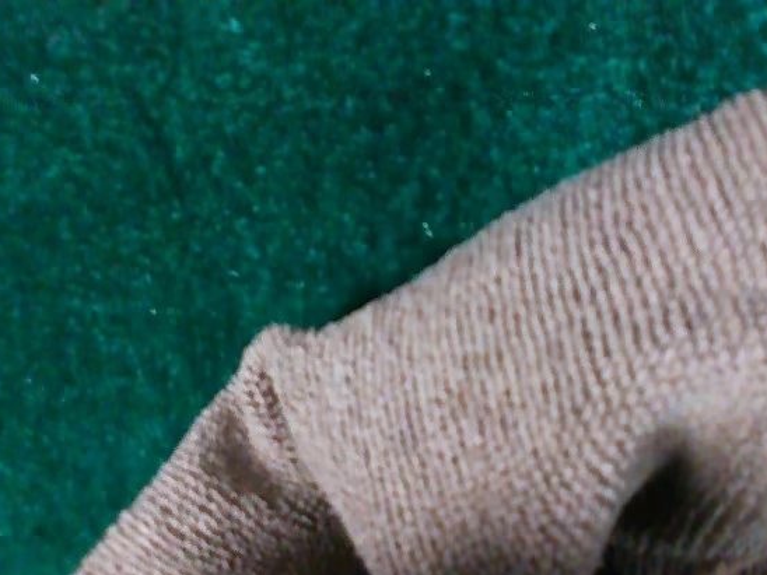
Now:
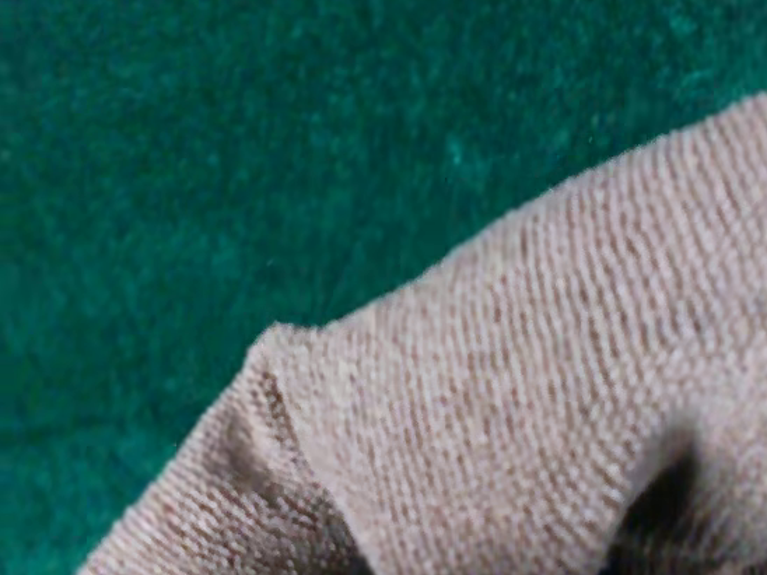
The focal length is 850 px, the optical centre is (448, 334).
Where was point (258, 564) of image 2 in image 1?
moved
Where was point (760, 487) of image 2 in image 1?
moved
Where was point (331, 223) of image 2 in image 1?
[134, 450]
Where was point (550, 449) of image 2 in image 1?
moved
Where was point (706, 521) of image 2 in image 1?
moved
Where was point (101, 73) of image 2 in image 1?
out of view
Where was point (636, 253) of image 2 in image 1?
moved
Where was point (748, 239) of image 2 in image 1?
moved
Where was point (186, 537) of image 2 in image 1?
moved
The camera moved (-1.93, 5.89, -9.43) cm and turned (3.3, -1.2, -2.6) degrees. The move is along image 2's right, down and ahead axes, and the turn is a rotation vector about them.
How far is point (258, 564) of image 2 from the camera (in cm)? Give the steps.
Match in image 1: it moved, so can't triangulate
Depth by eye ≈ 9.6 cm
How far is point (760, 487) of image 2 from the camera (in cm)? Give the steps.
Match in image 1: it moved, so can't triangulate
Depth by eye ≈ 8.7 cm
